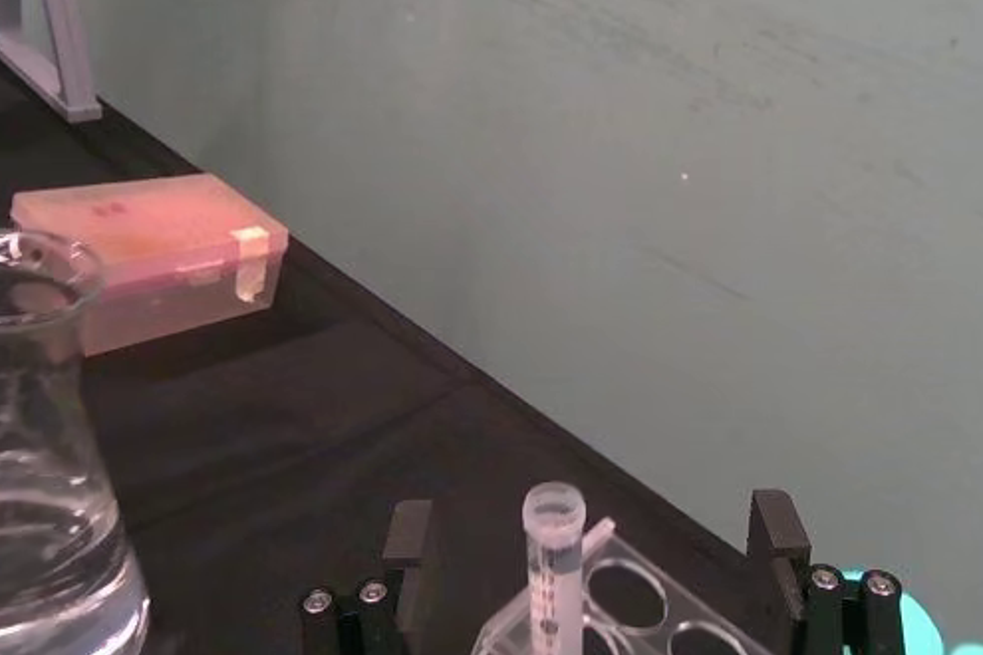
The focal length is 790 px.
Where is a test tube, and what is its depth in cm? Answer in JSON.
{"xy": [555, 505], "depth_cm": 23.0}
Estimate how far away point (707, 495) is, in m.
0.836
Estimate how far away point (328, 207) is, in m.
1.076
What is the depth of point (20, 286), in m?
0.210
